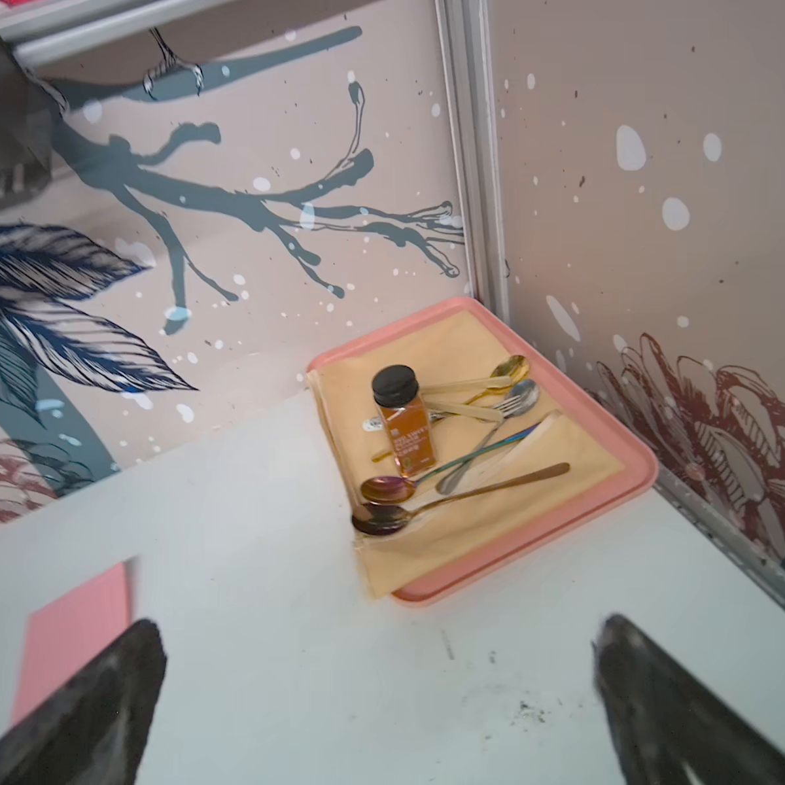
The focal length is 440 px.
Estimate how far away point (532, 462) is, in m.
0.427
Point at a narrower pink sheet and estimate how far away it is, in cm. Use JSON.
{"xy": [74, 628], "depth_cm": 42.8}
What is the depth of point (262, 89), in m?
0.476
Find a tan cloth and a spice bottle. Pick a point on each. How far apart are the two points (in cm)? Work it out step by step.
Tan cloth: pixel (453, 350), depth ≈ 57.7 cm
Spice bottle: pixel (405, 418), depth ≈ 40.8 cm
Gap in the image plane ≈ 10.4 cm
Depth gap = 57.7 - 40.8 = 16.9 cm
Distance = √(gap in the image plane² + depth gap²) = √(10.4² + 16.9²) = 19.8 cm
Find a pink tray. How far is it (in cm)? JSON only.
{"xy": [632, 481], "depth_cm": 38.5}
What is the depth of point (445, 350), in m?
0.582
